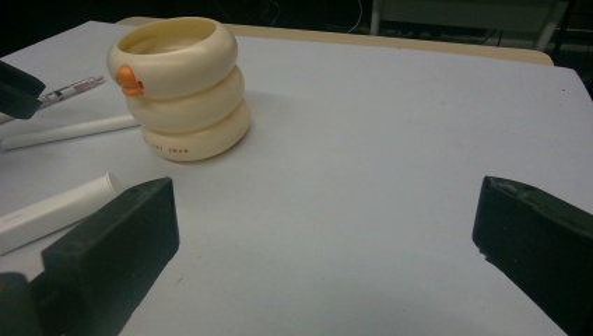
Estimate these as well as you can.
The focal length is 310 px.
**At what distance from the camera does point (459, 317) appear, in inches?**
Looks like 6.6 inches.

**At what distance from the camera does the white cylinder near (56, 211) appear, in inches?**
Looks like 8.7 inches.

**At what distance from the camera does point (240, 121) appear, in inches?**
Looks like 10.8 inches.

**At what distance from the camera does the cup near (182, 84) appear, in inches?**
Looks like 8.7 inches.

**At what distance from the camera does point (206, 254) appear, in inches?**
Looks like 8.2 inches.

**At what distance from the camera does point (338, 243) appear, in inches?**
Looks like 8.2 inches.

